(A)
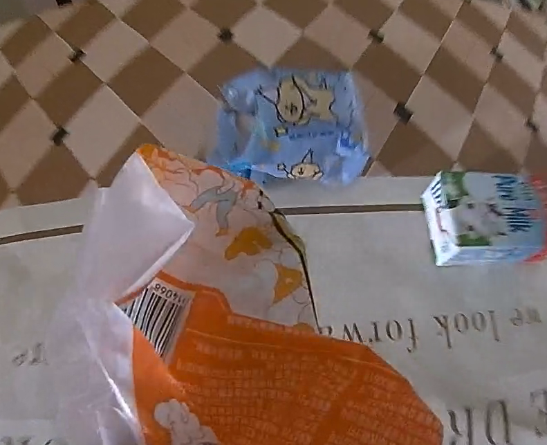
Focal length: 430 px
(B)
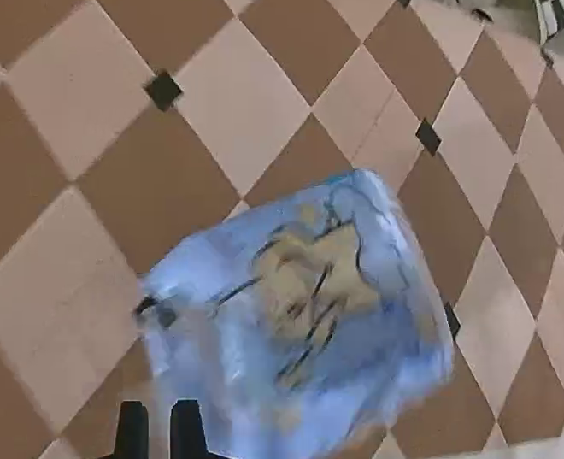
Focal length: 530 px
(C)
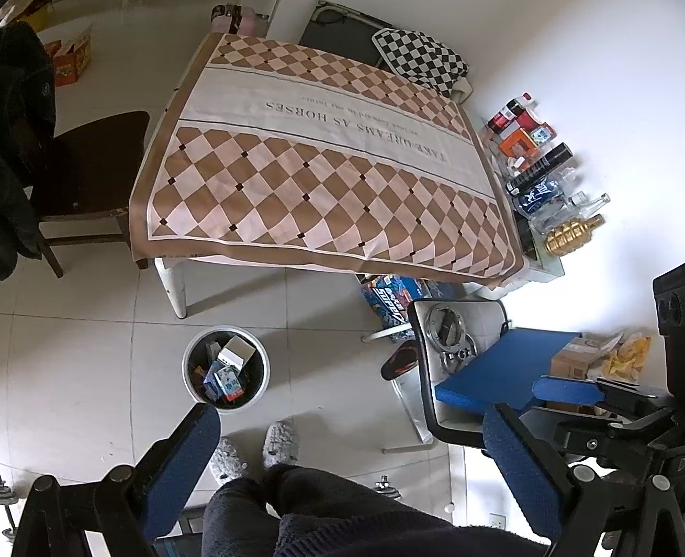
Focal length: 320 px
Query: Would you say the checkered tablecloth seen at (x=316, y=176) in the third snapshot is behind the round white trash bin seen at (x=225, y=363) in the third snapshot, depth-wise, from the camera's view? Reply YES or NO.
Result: NO.
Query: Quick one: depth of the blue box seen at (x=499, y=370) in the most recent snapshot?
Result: Close to 831 millimeters.
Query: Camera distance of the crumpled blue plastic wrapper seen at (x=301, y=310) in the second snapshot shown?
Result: Its depth is about 149 millimeters.
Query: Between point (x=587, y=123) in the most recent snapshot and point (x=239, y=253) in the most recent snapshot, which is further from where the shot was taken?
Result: Point (x=587, y=123) in the most recent snapshot.
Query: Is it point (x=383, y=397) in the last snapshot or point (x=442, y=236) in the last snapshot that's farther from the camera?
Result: Point (x=383, y=397) in the last snapshot, I'd say.
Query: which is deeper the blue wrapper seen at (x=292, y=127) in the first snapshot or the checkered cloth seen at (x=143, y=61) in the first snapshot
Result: The checkered cloth is further away.
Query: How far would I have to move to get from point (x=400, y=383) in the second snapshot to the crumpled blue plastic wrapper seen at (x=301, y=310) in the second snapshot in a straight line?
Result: Approximately 39 millimeters.
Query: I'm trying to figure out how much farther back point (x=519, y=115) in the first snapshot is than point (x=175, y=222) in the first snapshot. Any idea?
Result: 206 millimeters.
